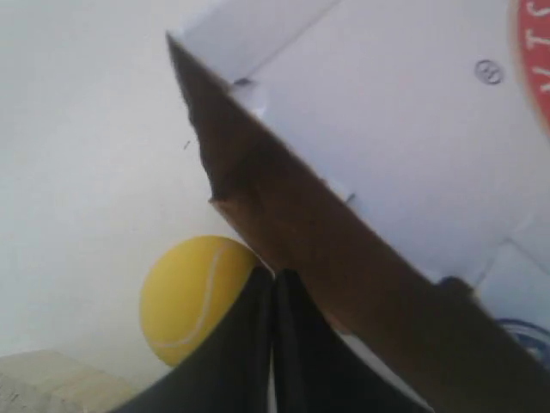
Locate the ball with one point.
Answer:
[193,297]

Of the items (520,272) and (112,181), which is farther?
(112,181)

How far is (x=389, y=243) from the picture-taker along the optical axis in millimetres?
97

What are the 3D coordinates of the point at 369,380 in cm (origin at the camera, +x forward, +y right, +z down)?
(6.8, 1.5, 3.0)

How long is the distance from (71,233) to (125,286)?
4.1 centimetres

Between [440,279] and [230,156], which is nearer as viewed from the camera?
[440,279]

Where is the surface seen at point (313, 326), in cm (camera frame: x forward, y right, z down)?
(8.6, 0.8, 2.8)

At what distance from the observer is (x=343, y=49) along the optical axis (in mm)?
112

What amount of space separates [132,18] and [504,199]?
0.25 metres

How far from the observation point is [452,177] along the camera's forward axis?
106 mm

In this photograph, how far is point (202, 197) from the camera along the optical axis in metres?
0.24

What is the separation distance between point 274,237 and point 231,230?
2.5 cm

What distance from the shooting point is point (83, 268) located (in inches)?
8.75

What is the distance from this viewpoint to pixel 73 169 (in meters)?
0.24

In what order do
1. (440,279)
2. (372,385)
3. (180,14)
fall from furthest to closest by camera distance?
(180,14) → (440,279) → (372,385)

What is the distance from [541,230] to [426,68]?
0.05 m

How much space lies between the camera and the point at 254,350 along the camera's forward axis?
76 millimetres

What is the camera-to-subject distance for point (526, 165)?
111 millimetres
